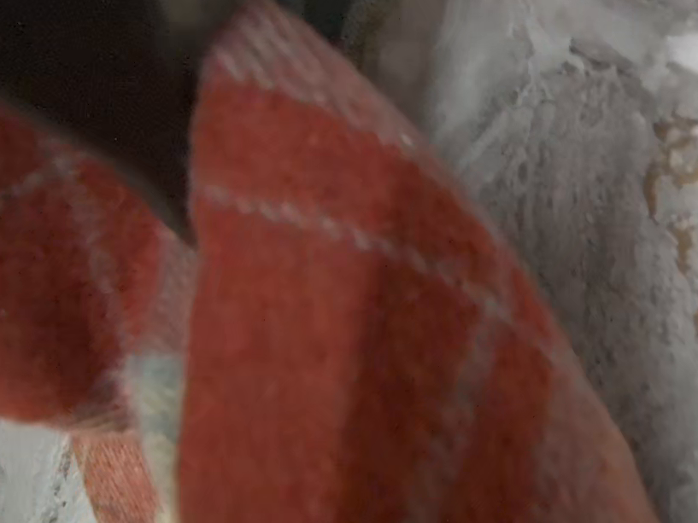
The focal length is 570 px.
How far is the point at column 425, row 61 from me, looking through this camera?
5.5 inches
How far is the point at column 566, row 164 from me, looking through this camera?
4.4 inches
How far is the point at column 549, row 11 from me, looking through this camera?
4.4 inches
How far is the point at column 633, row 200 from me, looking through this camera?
3.9 inches
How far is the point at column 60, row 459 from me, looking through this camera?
13.2 inches
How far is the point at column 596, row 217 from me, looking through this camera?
4.2 inches
